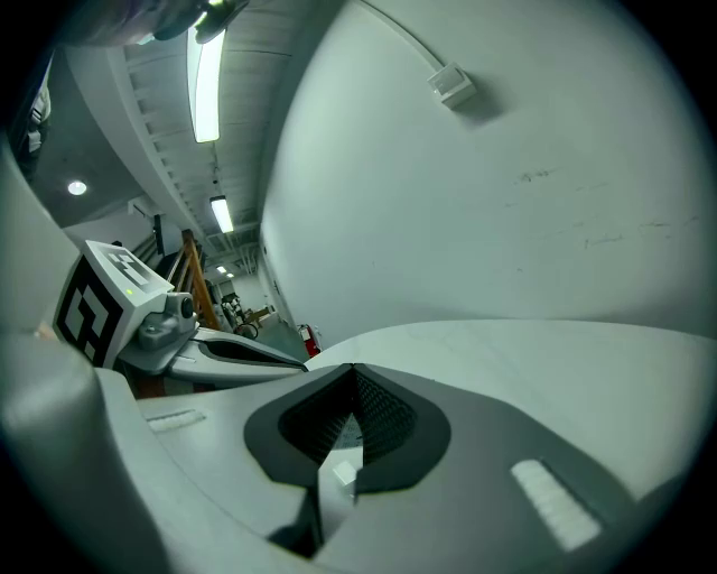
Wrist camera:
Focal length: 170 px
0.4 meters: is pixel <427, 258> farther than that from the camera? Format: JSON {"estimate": true}
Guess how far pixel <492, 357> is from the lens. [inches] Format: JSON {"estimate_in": 10.0}
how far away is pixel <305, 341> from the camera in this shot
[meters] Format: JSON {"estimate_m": 1.916}
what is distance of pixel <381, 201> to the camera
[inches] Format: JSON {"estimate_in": 21.3}
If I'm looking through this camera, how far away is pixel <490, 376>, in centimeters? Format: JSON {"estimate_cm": 21.8}
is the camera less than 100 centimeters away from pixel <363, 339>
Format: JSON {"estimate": true}
